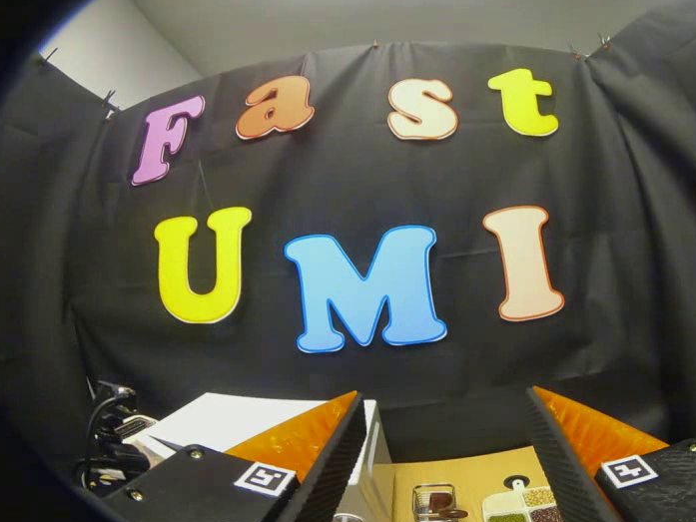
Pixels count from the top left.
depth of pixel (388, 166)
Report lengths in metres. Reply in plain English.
Relative to the camera, pixel (388, 166) sits at a depth of 0.729 metres.

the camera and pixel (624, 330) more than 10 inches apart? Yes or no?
Yes

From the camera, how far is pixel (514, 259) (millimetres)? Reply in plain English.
The estimated depth of pixel (514, 259) from the camera is 654 millimetres.

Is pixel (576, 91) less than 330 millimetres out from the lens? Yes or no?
No

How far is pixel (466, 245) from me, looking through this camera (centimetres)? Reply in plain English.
The z-distance from the camera to pixel (466, 245) is 68.1 centimetres.

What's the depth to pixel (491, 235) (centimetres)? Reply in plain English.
In camera coordinates, pixel (491, 235) has a depth of 67.6 centimetres.

